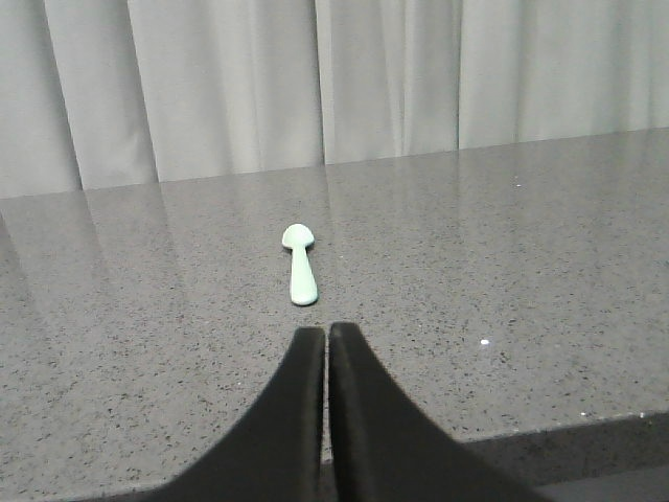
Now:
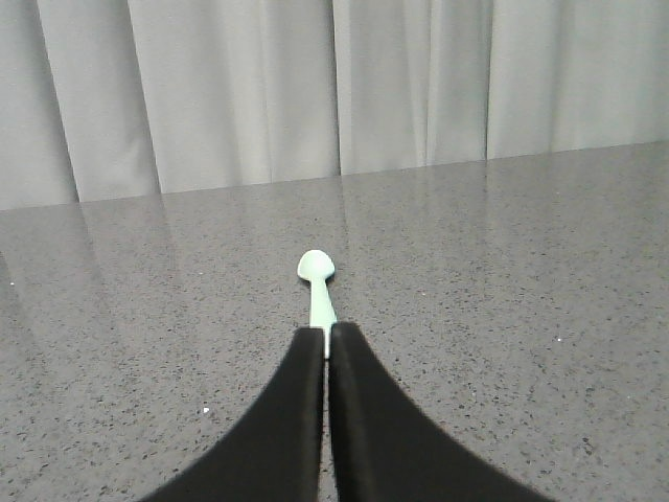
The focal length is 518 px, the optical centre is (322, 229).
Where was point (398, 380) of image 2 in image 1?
[362, 318]
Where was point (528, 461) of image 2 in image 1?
[456, 368]
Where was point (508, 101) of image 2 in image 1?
[477, 97]
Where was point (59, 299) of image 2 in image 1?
[72, 267]
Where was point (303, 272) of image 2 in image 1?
[286, 242]
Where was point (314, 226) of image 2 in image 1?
[298, 207]
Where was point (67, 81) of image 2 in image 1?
[72, 77]
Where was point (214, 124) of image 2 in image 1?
[208, 118]
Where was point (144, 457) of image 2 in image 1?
[155, 374]
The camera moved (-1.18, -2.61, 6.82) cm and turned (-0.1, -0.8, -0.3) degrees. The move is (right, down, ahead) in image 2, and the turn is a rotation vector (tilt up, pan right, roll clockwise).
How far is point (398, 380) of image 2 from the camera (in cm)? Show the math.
Same point in image 1: (362, 318)
Lens distortion: small
Without the rotation = (362, 318) rotated by (0.1, 0.8, 0.3) degrees = (369, 317)
Parallax in y = 317 - 380 = -63 px
Pixels from centre = 317 - 229 = 88 px
Depth = (focal length × move down - pixels from centre × move ahead) / parallax = (518 × (-2.61) - 88 × 6.82) / (-63) = (-1351.98 - 600.16) / (-63) = -1952.14 / (-63) = 31.0 cm
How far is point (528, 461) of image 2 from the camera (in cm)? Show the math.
Same point in image 1: (456, 368)
Lens distortion: small
Without the rotation = (456, 368) rotated by (0.1, 0.8, 0.3) degrees = (463, 368)
Parallax in y = 368 - 461 = -93 px
Pixels from centre = 368 - 229 = 139 px
Depth = (focal length × move down - pixels from centre × move ahead) / parallax = (518 × (-2.61) - 139 × 6.82) / (-93) = (-1351.98 - 947.98) / (-93) = -2299.96 / (-93) = 24.7 cm
